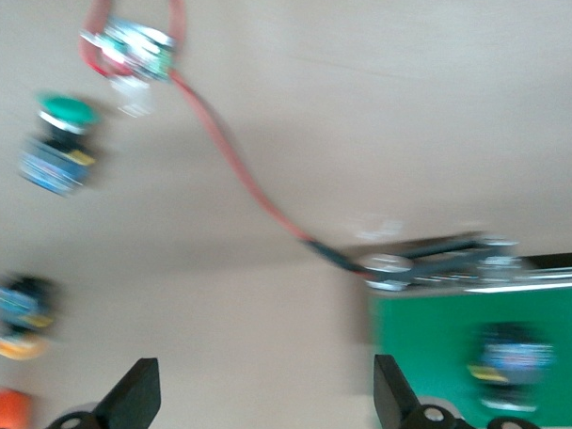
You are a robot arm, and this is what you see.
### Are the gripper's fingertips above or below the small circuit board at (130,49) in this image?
below

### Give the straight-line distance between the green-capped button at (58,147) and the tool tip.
27.1 centimeters

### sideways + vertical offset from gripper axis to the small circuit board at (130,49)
left by 12.0 centimeters and up by 19.4 centimeters

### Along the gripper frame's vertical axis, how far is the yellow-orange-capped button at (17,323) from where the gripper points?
down by 5.5 centimeters

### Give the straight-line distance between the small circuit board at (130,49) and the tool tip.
27.0 centimeters

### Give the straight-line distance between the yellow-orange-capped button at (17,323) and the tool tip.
34.4 centimeters

